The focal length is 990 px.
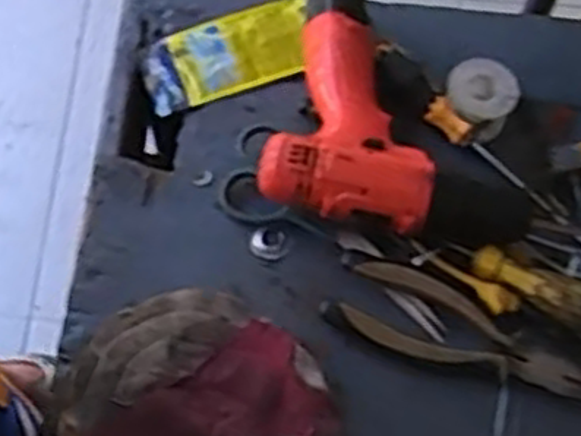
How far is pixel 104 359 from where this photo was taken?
65.9 centimetres

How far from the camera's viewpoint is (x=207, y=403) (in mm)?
644

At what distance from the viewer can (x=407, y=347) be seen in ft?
2.169

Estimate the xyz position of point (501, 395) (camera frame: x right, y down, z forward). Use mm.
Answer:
(141, 119, 659)

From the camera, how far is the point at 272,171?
666mm

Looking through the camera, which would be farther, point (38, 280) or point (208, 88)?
point (38, 280)

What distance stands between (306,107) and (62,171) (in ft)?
2.730

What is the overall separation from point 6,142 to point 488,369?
1.041 metres

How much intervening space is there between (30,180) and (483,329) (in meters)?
0.986

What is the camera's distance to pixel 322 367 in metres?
0.665

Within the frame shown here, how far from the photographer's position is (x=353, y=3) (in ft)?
2.483

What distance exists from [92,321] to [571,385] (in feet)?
1.072

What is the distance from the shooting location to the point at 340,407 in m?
0.654

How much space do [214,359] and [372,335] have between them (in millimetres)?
107

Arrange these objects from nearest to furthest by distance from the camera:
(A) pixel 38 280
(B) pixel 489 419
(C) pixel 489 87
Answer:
1. (B) pixel 489 419
2. (C) pixel 489 87
3. (A) pixel 38 280

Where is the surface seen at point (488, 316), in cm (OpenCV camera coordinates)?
(13.5, 6.8, 67.2)

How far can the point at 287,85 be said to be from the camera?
0.763 m

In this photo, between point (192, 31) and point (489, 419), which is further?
point (192, 31)

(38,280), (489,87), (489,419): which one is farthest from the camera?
(38,280)

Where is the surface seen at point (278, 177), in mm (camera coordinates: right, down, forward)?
(-8, -27, 664)

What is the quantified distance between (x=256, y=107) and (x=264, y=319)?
17.2 centimetres

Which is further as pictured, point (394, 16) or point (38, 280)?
point (38, 280)

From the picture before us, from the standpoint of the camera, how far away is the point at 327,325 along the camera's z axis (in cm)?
67.8
